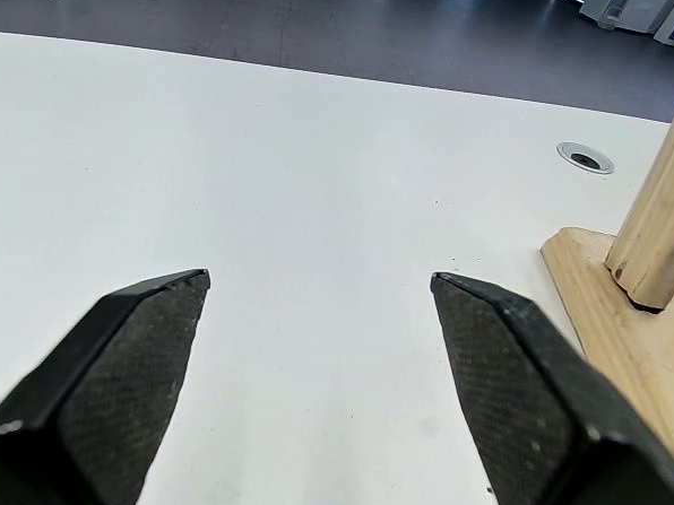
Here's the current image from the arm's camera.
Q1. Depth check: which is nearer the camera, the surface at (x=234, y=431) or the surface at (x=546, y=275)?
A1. When the surface at (x=234, y=431) and the surface at (x=546, y=275) are compared by distance to the camera, the closer is the surface at (x=234, y=431).

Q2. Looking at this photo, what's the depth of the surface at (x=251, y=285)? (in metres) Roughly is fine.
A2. From the lens, the surface at (x=251, y=285) is about 0.21 metres away.

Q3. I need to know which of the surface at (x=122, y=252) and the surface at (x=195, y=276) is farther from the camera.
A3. Between the surface at (x=122, y=252) and the surface at (x=195, y=276), the more distant from the lens is the surface at (x=122, y=252).

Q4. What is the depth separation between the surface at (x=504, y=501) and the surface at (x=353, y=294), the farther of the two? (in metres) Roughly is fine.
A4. Behind the surface at (x=504, y=501), at a greater camera distance, sits the surface at (x=353, y=294), by 0.15 metres.

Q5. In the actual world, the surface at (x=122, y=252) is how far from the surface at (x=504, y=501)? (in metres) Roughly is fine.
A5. The straight-line distance between the surface at (x=122, y=252) and the surface at (x=504, y=501) is 0.23 metres.

